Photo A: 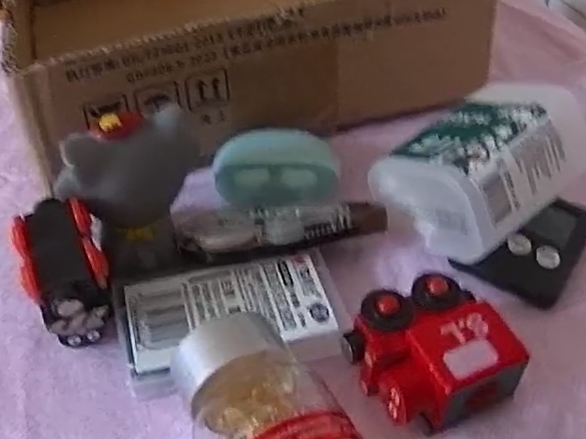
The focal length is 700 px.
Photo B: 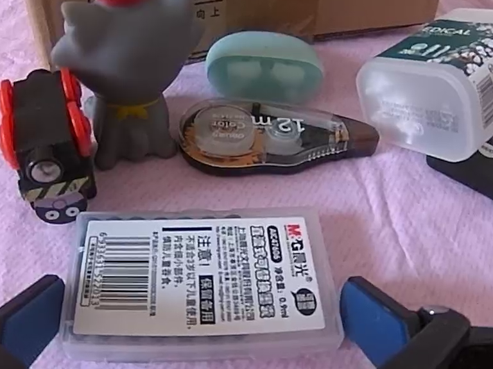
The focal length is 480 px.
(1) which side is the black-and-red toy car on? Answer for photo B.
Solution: left
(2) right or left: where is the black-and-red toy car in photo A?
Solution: right
